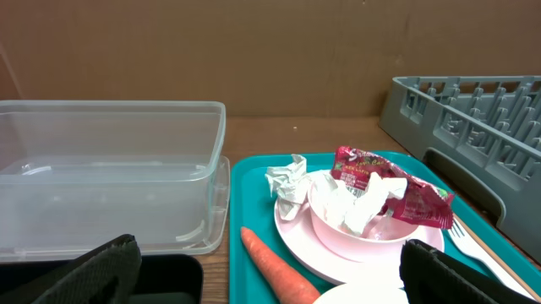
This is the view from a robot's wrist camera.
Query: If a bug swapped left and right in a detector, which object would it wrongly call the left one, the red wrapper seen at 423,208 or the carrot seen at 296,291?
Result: The red wrapper
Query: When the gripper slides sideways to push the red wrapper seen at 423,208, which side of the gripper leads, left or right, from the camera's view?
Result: Right
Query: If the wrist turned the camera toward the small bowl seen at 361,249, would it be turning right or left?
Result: Right
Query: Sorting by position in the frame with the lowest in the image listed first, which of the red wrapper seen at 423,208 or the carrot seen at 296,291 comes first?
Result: The carrot
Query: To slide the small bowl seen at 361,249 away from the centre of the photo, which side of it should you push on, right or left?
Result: Left
